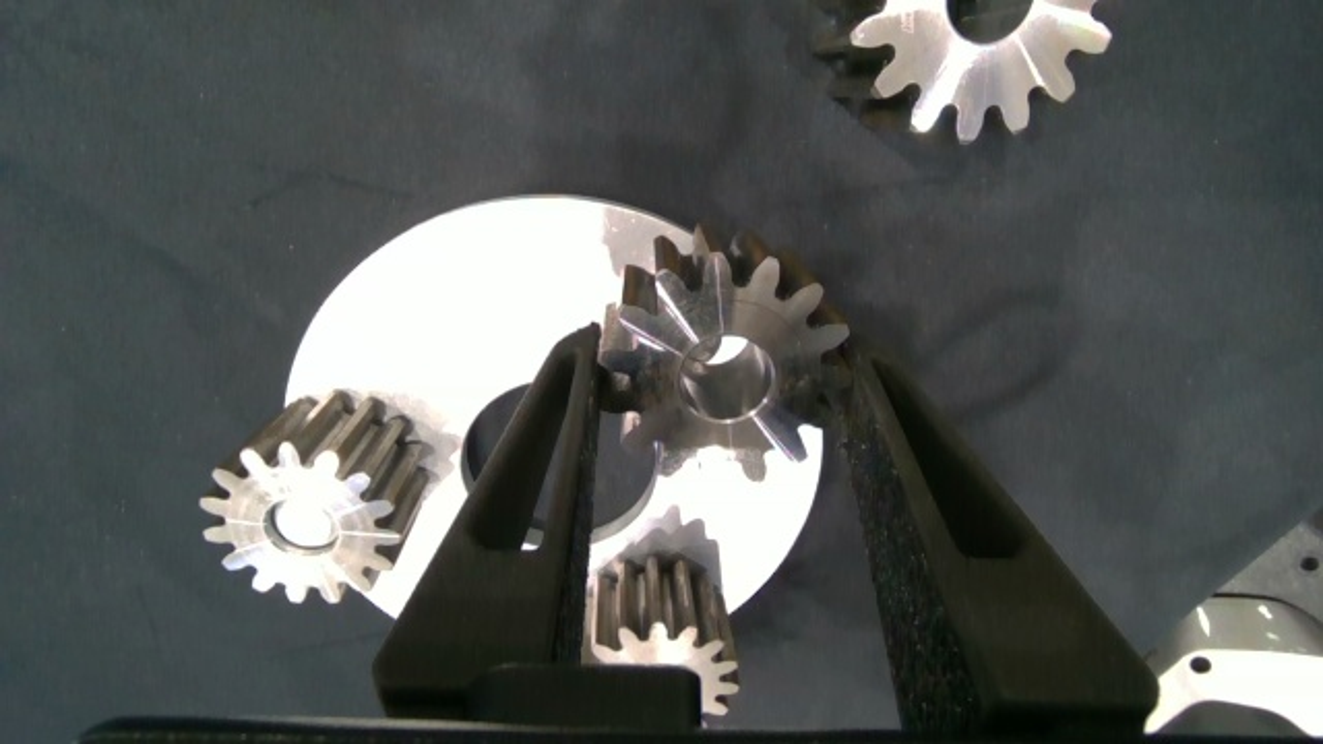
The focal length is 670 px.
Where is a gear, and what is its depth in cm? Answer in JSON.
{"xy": [705, 389], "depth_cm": 11.4}
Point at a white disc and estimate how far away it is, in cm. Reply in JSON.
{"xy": [439, 327], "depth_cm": 16.0}
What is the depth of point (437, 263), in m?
0.154
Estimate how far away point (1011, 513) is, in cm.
8.2
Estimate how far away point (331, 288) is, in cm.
16.1
